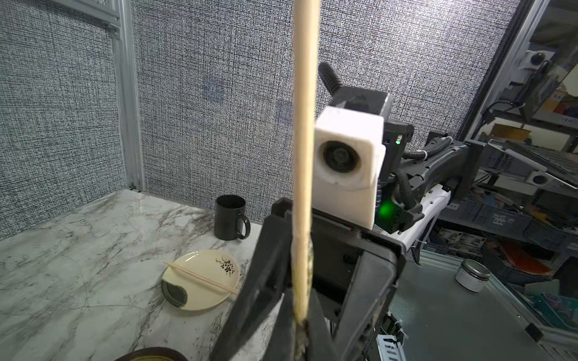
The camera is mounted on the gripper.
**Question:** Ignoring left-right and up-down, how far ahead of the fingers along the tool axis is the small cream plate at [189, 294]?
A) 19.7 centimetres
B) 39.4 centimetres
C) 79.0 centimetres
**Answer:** A)

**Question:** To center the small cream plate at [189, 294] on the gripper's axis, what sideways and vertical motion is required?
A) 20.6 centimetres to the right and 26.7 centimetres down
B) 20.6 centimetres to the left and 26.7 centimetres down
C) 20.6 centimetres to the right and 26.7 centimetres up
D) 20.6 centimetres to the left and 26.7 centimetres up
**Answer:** B)

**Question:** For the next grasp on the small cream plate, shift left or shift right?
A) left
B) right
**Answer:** A)

